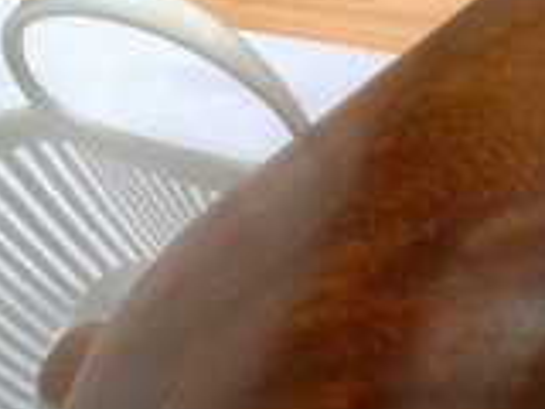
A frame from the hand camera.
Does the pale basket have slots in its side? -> Yes, its side has a row of long, narrow slots.
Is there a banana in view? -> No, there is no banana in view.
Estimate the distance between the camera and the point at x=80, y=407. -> Seen from the camera, the point at x=80, y=407 lies at a depth of 117 mm.
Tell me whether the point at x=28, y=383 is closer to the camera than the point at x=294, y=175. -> no
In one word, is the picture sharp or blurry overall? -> Blurry
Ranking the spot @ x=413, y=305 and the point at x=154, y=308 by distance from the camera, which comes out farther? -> Of the spot @ x=413, y=305 and the point at x=154, y=308, the one with the larger depth is the point at x=154, y=308.
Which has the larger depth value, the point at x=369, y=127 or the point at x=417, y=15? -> When the point at x=369, y=127 and the point at x=417, y=15 are compared by camera distance, the farther is the point at x=417, y=15.
